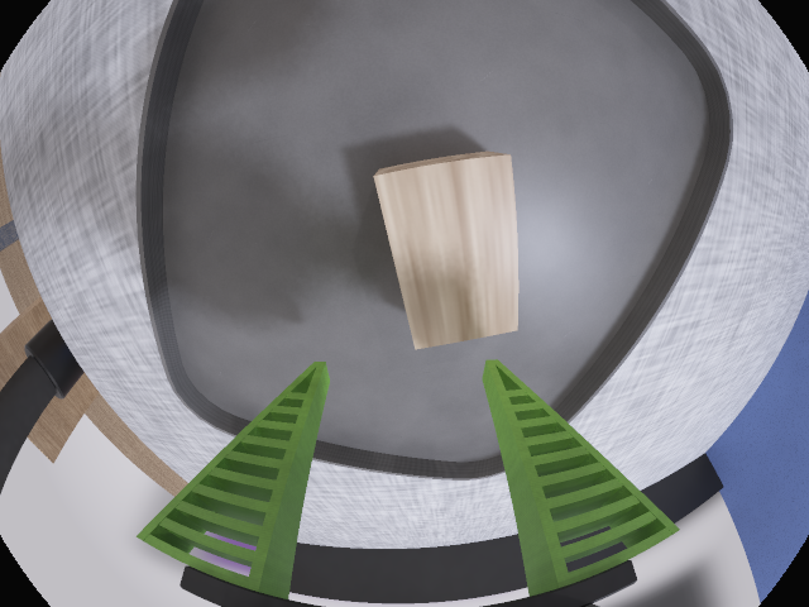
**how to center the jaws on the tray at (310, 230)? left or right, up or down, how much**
3.5cm left, 4.5cm up

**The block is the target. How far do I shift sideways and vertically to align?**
1.4cm right, 4.6cm up

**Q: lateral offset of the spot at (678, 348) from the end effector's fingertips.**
20.1cm right

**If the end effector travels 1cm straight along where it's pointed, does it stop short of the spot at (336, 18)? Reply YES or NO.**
YES

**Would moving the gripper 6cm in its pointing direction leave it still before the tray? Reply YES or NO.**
NO

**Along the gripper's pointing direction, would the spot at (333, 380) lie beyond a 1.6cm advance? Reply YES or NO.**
YES

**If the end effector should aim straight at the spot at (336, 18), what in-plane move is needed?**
2.2cm left, 12.2cm up

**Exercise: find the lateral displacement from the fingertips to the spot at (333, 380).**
3.6cm left

